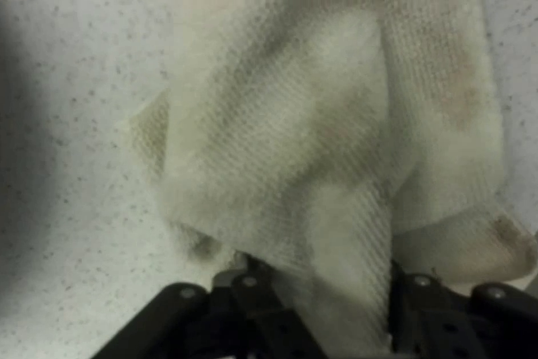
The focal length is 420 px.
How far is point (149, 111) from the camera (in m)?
0.149
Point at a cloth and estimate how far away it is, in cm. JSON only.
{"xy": [315, 143], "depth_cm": 13.4}
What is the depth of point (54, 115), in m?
0.152
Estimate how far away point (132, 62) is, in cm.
14.3
